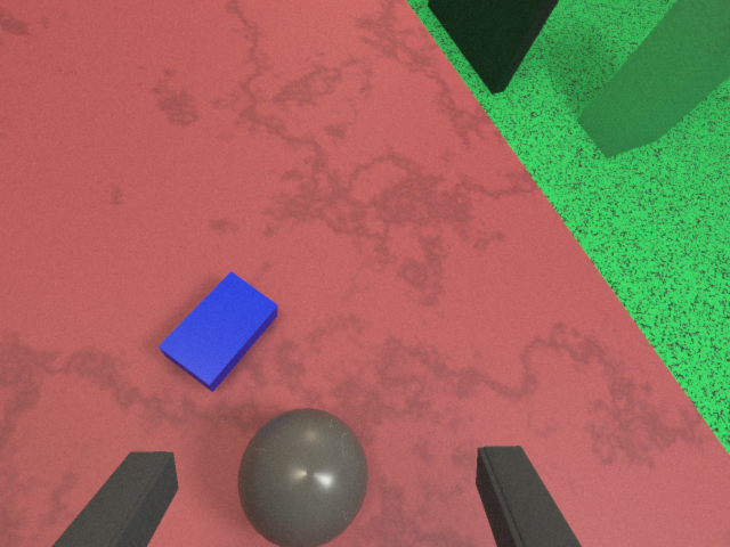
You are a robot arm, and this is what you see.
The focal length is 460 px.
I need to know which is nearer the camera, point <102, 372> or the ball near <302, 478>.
the ball near <302, 478>

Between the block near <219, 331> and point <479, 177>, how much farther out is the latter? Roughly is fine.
12 centimetres

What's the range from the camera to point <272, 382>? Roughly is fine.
29 centimetres

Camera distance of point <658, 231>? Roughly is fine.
140 centimetres

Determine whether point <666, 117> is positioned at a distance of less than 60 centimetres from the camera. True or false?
false

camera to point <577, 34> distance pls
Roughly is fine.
176 centimetres

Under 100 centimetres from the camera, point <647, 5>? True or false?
false

